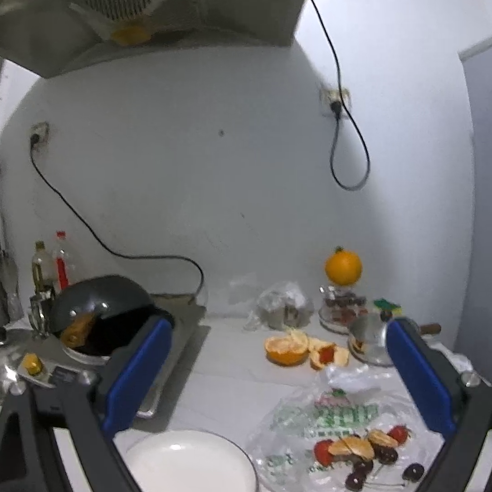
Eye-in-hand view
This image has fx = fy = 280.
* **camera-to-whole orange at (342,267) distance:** 0.67 meters
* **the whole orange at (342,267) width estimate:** 0.09 meters
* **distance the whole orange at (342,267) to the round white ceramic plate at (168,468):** 0.56 meters
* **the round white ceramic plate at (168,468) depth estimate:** 0.27 meters
